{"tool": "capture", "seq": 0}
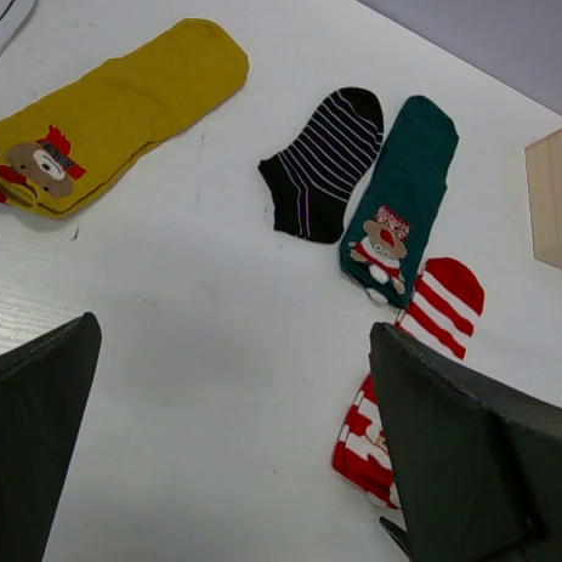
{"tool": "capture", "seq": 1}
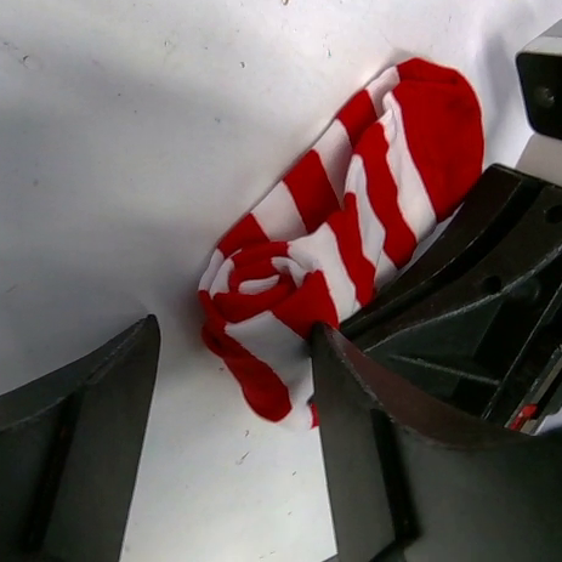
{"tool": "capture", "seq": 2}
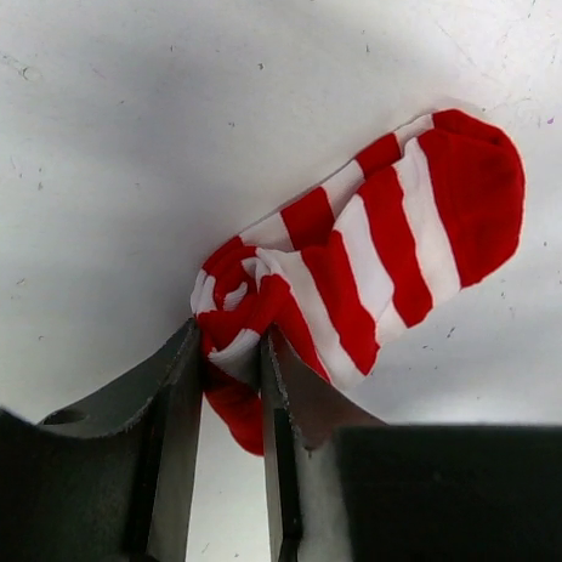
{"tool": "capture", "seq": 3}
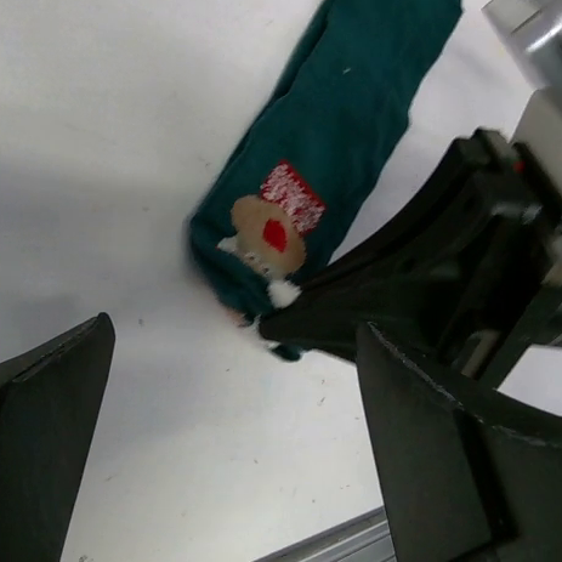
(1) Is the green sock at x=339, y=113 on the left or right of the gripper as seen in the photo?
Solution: From what I can see, right.
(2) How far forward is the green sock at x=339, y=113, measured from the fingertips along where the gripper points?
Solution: 5.6 in.
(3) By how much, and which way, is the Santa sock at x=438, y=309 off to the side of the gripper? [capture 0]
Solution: About 7.5 in to the right.
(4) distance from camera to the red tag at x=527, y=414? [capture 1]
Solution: About 7.4 in from the camera.
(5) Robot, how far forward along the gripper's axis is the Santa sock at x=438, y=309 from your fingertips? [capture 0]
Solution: 7.8 in along the approach axis.
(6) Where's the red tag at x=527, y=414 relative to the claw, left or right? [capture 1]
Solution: I'd say right.
